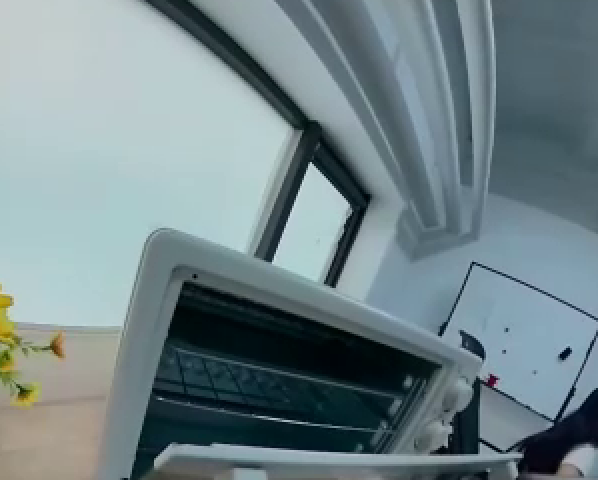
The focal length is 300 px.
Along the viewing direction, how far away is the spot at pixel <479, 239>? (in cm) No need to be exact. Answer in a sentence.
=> The estimated depth of the spot at pixel <479, 239> from the camera is 276cm.
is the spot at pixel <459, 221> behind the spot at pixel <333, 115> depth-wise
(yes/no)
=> yes
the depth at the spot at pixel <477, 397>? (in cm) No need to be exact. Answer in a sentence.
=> In this image, the depth of the spot at pixel <477, 397> is roughly 125cm.
